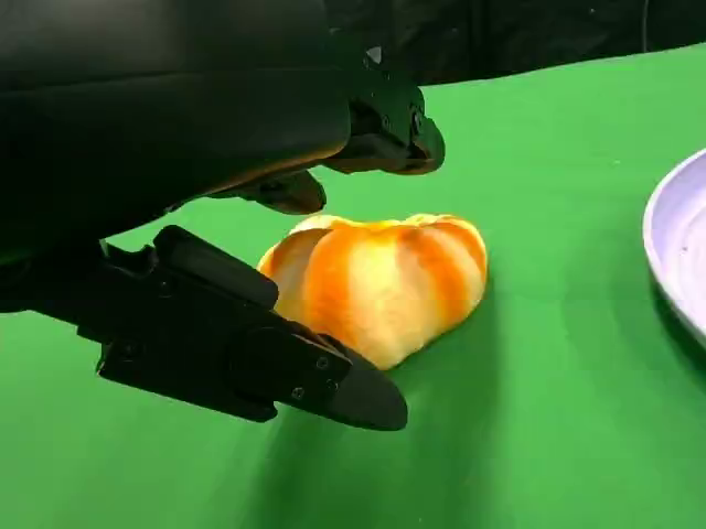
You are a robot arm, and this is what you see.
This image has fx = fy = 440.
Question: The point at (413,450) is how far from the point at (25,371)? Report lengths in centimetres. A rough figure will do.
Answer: 24

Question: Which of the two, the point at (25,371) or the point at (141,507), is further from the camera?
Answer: point at (25,371)

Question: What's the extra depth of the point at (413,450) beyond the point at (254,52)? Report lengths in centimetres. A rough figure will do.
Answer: 8

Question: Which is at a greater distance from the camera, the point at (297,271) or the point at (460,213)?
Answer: point at (460,213)

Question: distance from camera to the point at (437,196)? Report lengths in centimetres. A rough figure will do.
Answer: 29

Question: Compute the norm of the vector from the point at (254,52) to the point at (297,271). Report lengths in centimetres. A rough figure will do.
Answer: 10

